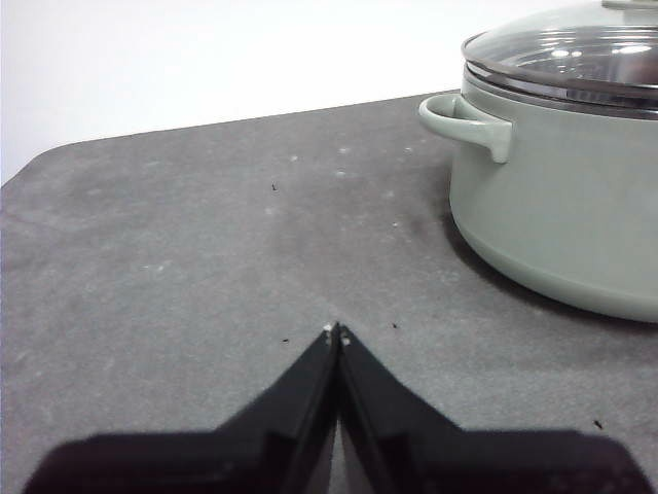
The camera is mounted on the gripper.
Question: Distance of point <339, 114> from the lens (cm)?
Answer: About 71.7 centimetres.

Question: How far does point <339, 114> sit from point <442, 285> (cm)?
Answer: About 44.9 centimetres.

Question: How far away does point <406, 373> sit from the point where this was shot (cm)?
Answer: About 27.3 centimetres.

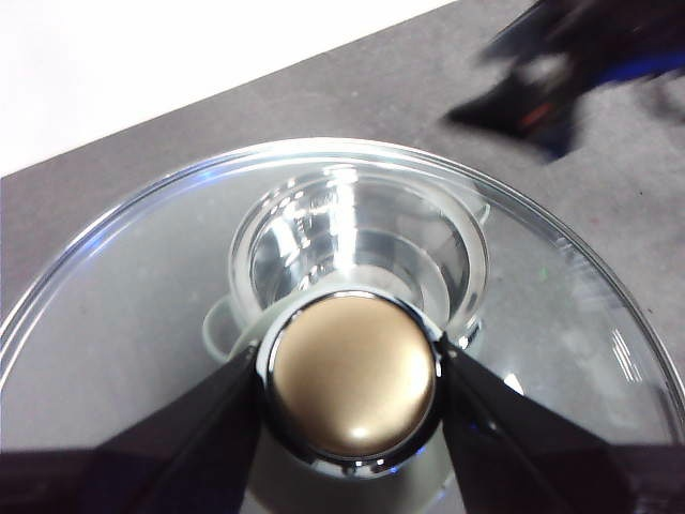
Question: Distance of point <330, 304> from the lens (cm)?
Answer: About 11.4 centimetres.

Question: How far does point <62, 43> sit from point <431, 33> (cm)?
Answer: About 61.9 centimetres.

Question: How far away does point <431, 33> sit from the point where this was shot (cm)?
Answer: About 92.2 centimetres.

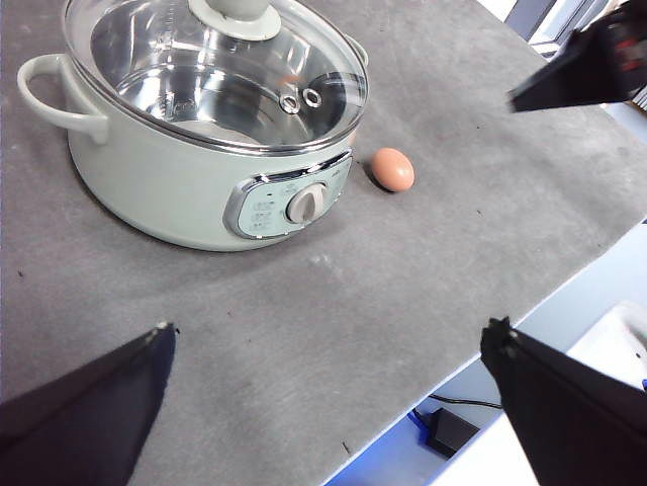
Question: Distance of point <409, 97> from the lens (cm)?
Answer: About 69.3 centimetres.

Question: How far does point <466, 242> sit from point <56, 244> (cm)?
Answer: About 41.6 centimetres.

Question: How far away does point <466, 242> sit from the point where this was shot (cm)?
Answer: About 54.0 centimetres.

